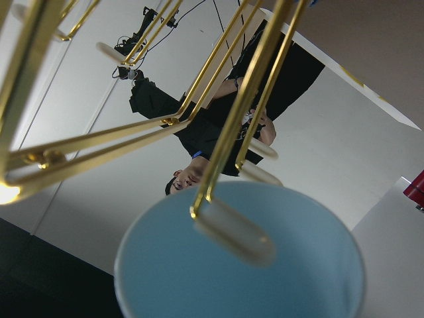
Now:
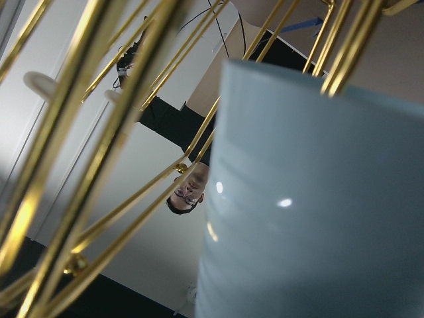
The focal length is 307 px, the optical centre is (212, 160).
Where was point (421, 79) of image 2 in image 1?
[415, 47]
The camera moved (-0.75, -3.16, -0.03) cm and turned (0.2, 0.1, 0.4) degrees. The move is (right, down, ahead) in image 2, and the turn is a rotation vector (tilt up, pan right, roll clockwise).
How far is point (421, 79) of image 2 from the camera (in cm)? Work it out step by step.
In image 1: (415, 47)
Lens distortion: small
Without the rotation = (415, 47) rotated by (-0.2, -0.1, -0.4) degrees = (413, 47)
Disparity in y = 47 - 79 = -32 px
Pixels from centre = 47 - 160 = -113 px
Depth = (focal length * move down - pixels from centre * move ahead) / disparity = (307 * (-3.16) - (-113) * (-0.03)) / (-32) = (-970.12 - 3.39) / (-32) = -973.51 / (-32) = 30.4 cm
